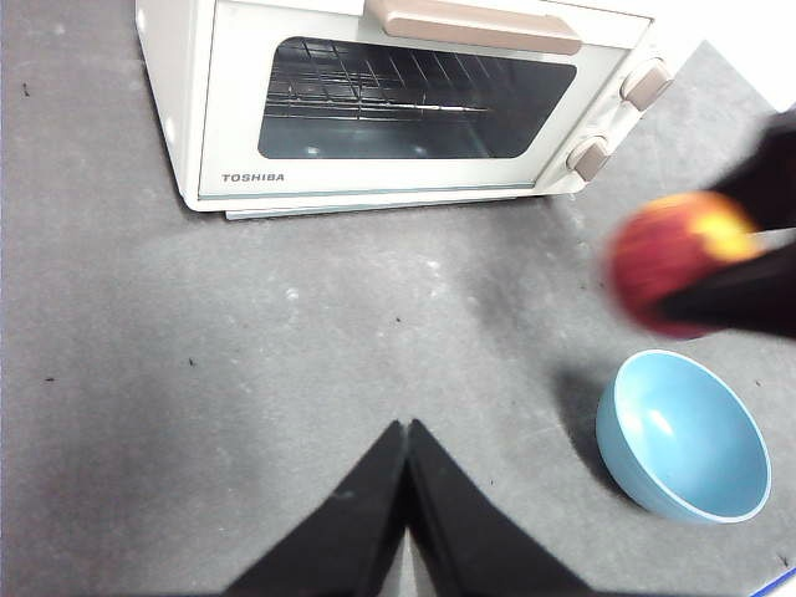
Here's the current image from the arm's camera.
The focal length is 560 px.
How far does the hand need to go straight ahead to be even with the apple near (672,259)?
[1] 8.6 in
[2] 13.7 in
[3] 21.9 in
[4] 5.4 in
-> 4
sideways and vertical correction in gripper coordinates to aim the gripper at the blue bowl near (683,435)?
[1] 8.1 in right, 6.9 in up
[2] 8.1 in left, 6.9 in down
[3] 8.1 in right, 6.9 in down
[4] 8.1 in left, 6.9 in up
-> 3
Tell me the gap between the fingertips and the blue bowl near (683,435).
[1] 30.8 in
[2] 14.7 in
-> 2
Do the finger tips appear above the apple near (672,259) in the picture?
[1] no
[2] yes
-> 1
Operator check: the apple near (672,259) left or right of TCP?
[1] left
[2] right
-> 2
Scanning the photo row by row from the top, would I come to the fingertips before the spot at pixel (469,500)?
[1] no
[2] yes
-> 2
